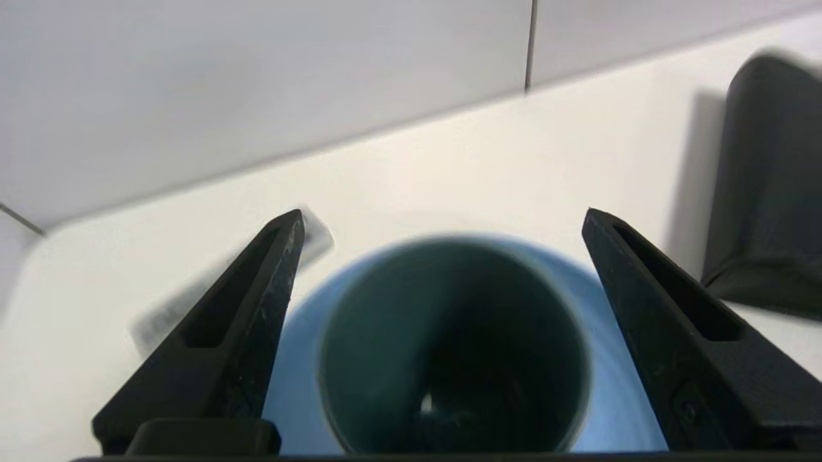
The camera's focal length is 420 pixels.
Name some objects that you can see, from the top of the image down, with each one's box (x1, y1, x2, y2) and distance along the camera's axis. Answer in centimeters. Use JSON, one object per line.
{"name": "black object", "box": [702, 56, 822, 320], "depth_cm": 19.2}
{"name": "black object", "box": [86, 209, 822, 462], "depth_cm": 7.2}
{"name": "blue plate", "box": [263, 238, 667, 456], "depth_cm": 18.7}

